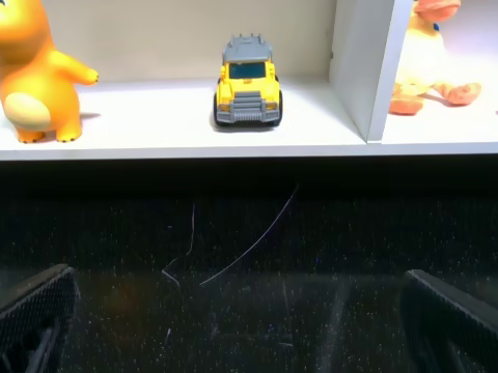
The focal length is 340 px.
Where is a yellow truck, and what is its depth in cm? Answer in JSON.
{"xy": [248, 83], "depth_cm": 30.8}
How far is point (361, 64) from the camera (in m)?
0.313
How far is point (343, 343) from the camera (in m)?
0.239
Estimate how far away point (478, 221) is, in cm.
34.0
